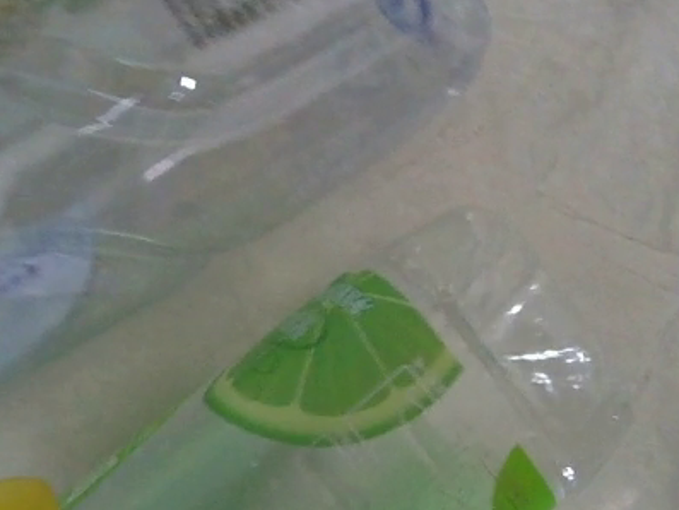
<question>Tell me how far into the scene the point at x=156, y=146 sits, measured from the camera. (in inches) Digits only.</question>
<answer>4.5</answer>
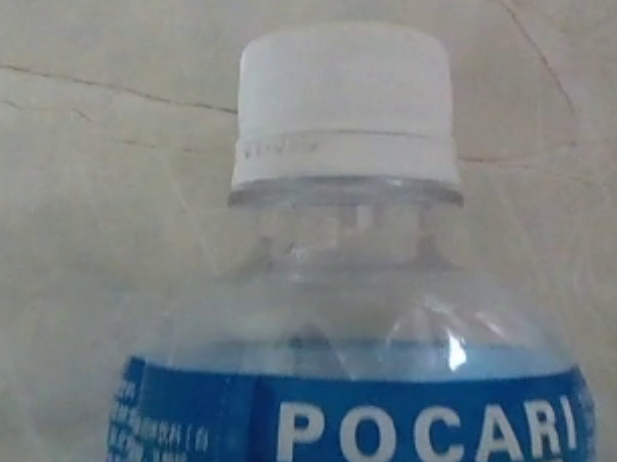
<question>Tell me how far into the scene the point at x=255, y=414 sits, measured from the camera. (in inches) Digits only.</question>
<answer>3.2</answer>
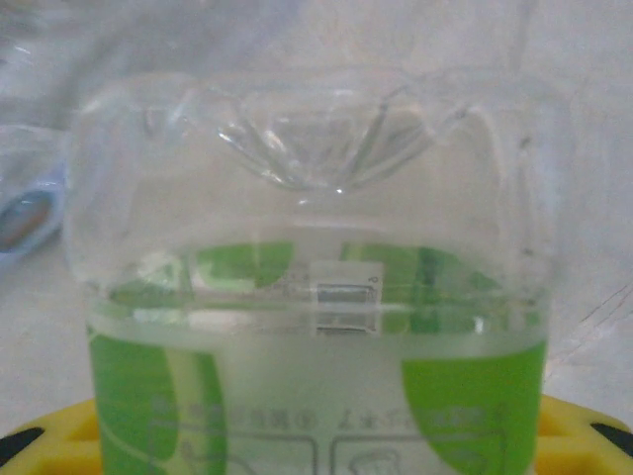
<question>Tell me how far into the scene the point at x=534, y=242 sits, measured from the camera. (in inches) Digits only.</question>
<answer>5.3</answer>
